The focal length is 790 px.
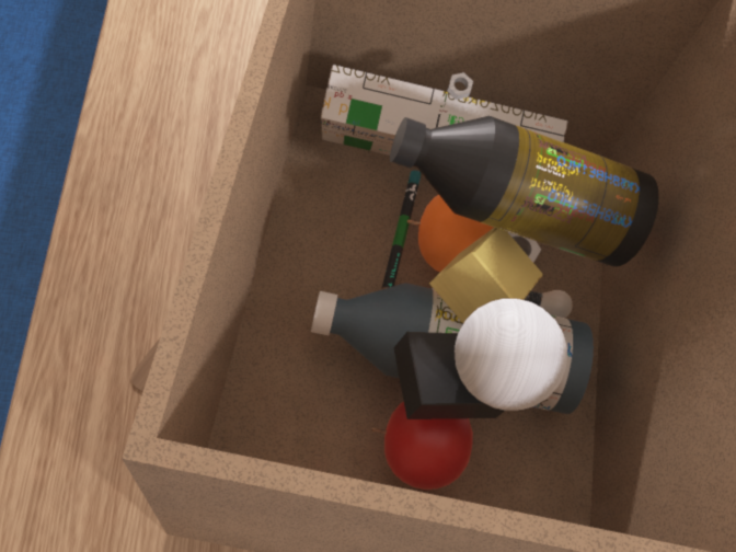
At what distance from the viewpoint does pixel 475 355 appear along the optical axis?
0.454 meters

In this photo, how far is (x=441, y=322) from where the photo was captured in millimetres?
544

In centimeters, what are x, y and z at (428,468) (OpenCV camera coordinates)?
(3.9, 12.5, 51.5)

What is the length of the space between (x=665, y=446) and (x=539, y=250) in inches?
8.21

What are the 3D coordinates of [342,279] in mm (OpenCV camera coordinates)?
(-20, 3, 624)

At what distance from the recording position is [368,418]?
0.578 m

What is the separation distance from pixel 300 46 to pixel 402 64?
110mm

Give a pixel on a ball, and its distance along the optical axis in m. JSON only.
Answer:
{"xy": [510, 354], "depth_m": 0.444}

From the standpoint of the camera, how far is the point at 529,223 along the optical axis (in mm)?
507

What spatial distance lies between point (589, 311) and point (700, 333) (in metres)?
0.177

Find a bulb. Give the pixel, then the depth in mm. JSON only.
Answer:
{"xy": [552, 302], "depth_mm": 618}

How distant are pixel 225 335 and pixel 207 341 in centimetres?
7.8

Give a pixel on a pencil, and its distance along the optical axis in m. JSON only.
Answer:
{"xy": [401, 230], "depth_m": 0.641}

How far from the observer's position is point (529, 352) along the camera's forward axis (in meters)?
0.444

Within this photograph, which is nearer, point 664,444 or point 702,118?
point 664,444

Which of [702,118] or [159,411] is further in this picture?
[702,118]

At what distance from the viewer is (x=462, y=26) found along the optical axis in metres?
0.609

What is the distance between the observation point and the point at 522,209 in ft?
1.637

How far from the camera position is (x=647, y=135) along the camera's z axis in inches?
24.57

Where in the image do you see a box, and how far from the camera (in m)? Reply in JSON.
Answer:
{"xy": [435, 379], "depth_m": 0.489}

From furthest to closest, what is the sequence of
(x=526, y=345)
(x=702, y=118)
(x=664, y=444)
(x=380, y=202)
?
(x=380, y=202)
(x=702, y=118)
(x=664, y=444)
(x=526, y=345)
